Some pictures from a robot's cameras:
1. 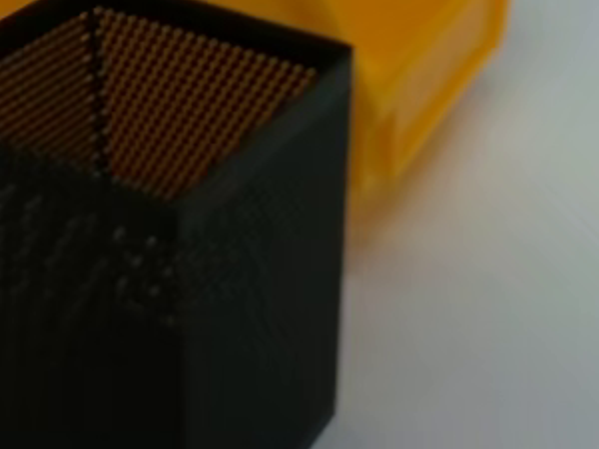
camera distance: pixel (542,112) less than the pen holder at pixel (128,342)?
No
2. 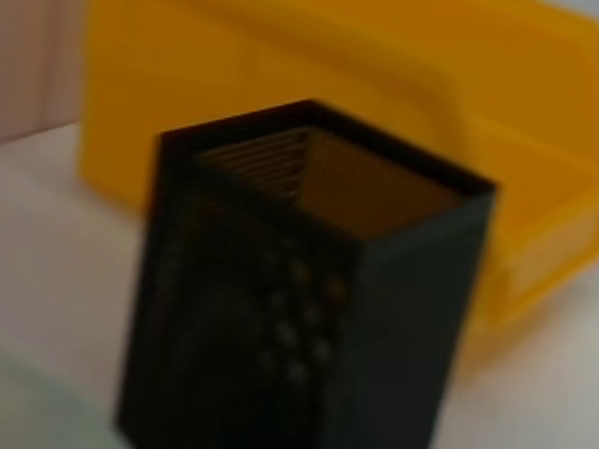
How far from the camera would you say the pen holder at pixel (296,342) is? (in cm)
31.3
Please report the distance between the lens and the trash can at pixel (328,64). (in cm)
43.6
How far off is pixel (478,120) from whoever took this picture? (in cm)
54.4
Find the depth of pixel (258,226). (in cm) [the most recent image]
31.1
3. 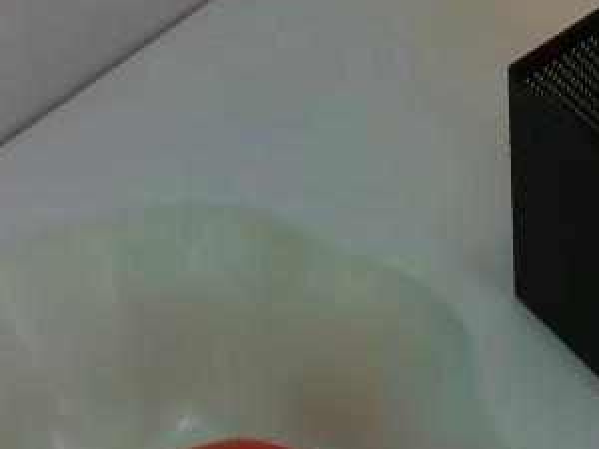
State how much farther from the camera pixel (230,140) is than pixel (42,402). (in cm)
7.2
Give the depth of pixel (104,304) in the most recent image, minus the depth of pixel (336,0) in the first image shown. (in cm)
-9.2
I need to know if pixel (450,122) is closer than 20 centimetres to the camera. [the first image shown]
No
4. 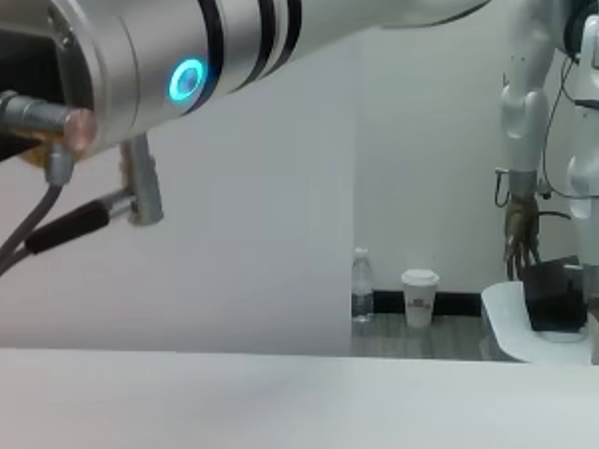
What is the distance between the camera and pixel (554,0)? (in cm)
208.2
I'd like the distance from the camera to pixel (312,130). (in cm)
72.0
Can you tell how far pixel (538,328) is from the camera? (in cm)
207.1
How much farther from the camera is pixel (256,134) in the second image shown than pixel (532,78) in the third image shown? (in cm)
4.9
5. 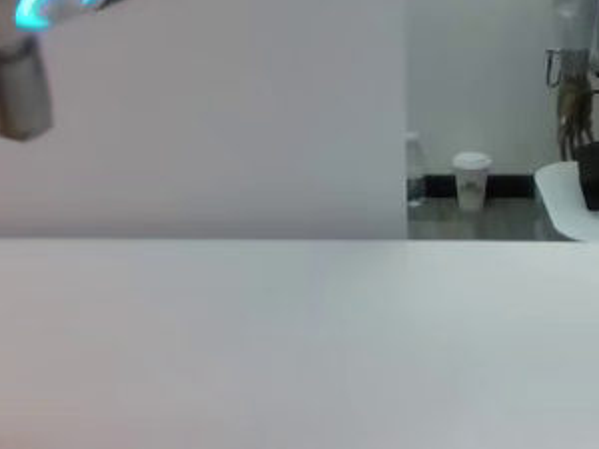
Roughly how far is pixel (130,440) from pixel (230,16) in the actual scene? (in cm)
26.8
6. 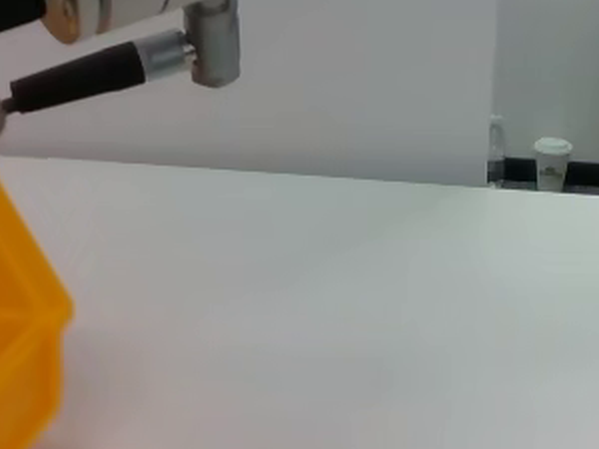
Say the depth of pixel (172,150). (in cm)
75.9
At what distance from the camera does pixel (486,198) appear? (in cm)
70.0
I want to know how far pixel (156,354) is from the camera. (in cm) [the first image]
23.2
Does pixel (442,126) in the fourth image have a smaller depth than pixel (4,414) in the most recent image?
No
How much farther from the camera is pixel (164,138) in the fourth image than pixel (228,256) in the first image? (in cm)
48.9
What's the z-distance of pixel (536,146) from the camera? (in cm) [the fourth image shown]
229.7
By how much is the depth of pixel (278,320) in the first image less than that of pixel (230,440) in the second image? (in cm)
6.9
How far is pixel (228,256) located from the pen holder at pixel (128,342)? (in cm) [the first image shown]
2.5
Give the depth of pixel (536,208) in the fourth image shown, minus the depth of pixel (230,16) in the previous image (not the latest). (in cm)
166.3
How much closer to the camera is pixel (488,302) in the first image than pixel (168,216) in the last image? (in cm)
31.0
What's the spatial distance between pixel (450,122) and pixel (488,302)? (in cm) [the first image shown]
10.3
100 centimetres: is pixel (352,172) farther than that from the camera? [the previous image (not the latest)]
No
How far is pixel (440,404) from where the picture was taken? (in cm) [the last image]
49.1
